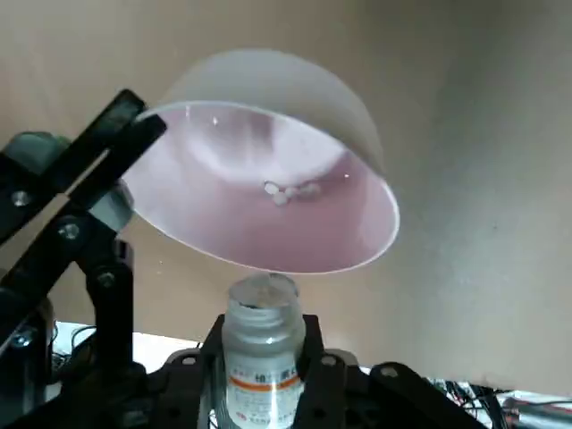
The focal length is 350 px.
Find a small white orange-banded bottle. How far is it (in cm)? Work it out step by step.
Position in the image: (263, 328)
Edges: (223, 351), (300, 351)
Span in the image = 300 - 223 = 77 px
Physical span ≈ 2.7 cm
Distance = focal length * physical span / span in the image = 350 * 2.7 / 77 = 12.3 cm
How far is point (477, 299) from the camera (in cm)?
41.6
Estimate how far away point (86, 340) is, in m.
0.150
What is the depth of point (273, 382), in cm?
12.0
